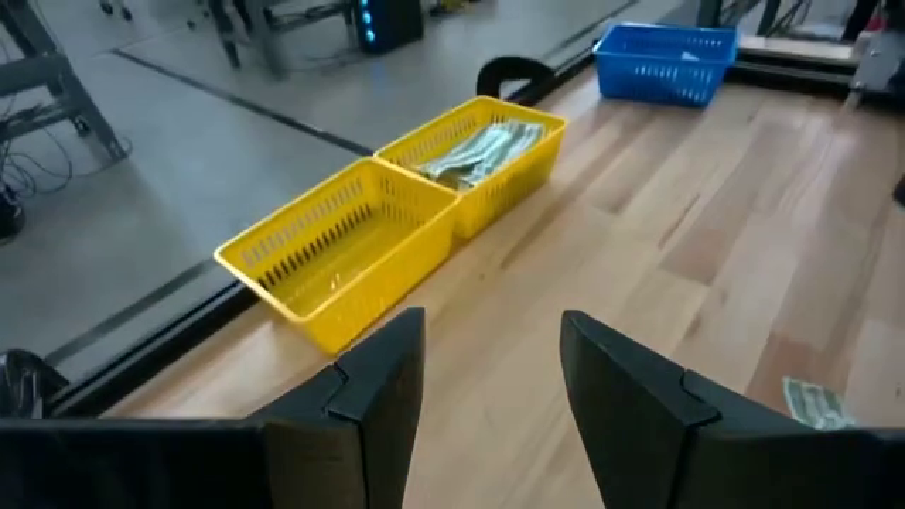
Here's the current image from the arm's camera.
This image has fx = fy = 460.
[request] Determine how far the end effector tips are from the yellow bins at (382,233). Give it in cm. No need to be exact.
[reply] 31 centimetres
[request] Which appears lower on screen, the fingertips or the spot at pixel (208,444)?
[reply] the spot at pixel (208,444)
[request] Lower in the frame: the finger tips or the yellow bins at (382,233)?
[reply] the finger tips
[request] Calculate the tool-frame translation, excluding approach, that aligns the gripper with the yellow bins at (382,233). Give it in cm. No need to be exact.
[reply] 8 centimetres to the left and 6 centimetres down
